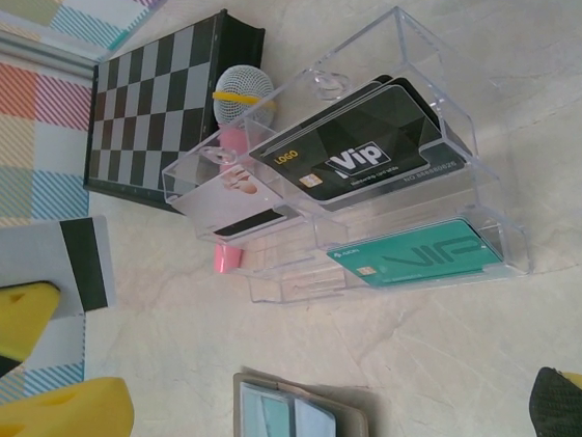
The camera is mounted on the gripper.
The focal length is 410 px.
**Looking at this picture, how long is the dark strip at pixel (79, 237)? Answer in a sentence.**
I'd guess 51 mm.

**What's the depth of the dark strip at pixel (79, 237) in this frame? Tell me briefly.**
218 mm or so.

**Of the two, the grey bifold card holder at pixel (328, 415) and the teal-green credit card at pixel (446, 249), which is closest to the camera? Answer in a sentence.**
The teal-green credit card is nearer.

